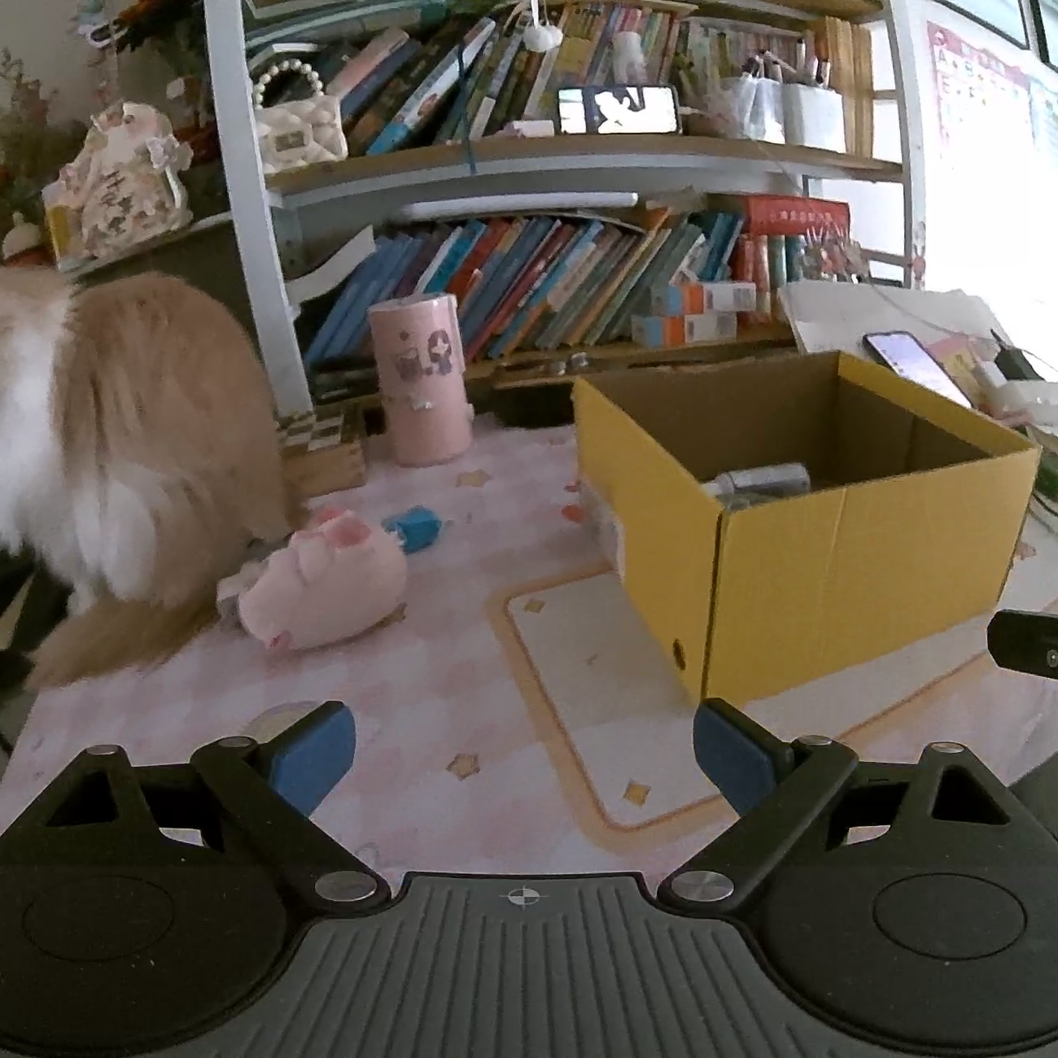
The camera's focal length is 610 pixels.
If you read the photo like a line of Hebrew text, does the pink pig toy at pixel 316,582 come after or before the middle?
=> after
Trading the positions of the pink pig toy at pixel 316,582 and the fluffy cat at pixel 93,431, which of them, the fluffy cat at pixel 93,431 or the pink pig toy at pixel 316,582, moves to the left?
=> the pink pig toy
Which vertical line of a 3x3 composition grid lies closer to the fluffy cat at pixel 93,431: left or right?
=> left
